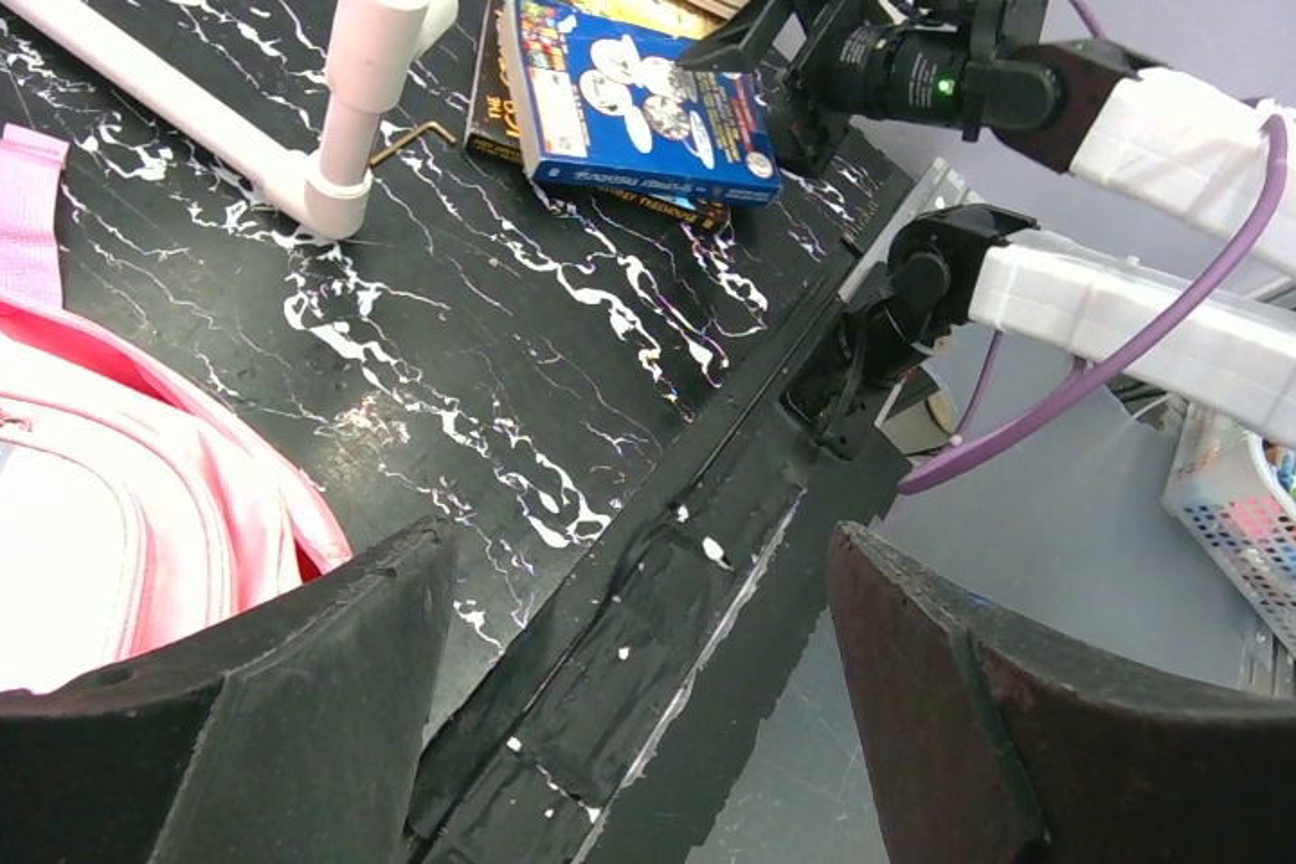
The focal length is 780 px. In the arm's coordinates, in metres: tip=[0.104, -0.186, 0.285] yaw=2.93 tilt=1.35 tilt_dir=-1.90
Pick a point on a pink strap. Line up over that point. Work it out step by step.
Pink strap: pixel (31, 153)
Where the gripper would land: (375, 698)
Gap right in the image ≈ -0.204 m
Gap up in the image ≈ 0.246 m
Image right, in the arm's axes = (cos(yaw), sin(yaw)) = (cos(2.93), sin(2.93)) = (-0.978, 0.210)
Image up, in the arm's axes = (-sin(yaw), cos(yaw)) = (-0.210, -0.978)
Move = gap right × image right + gap up × image up = -0.204 × (-0.978, 0.210) + 0.246 × (-0.210, -0.978) = (0.148, -0.283) m
Target = tip + move = (0.104, -0.186) + (0.148, -0.283) = (0.252, -0.469) m
Distance to move = √(0.148² + (-0.283)²) = 0.319 m
Lined up to begin with (within 0.02 m)? 0.319 ≥ 0.02, so no
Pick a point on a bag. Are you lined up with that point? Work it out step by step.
Bag: pixel (110, 517)
Where the gripper would land: (375, 698)
Gap right in the image ≈ -0.114 m
Gap up in the image ≈ 0.046 m
Image right, in the arm's axes = (cos(yaw), sin(yaw)) = (cos(2.93), sin(2.93)) = (-0.978, 0.210)
Image up, in the arm's axes = (-sin(yaw), cos(yaw)) = (-0.210, -0.978)
Move = gap right × image right + gap up × image up = -0.114 × (-0.978, 0.210) + 0.046 × (-0.210, -0.978) = (0.102, -0.069) m
Target = tip + move = (0.104, -0.186) + (0.102, -0.069) = (0.206, -0.255) m
Distance to move = √(0.102² + (-0.069)²) = 0.123 m
Lined up (within 0.02 m)? 0.123 ≥ 0.02, so no
